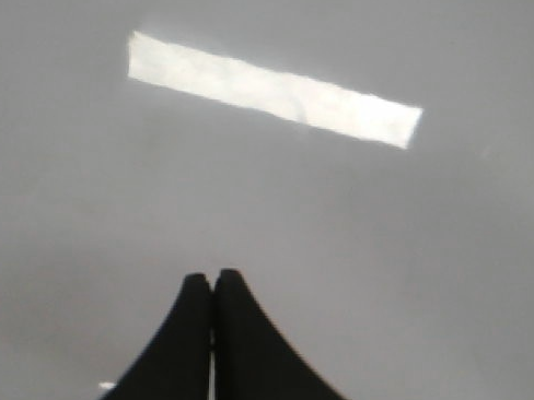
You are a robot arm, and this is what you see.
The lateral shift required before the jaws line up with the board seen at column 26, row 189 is 0.070 metres to the left.
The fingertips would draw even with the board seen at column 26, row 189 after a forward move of 0.086 metres.
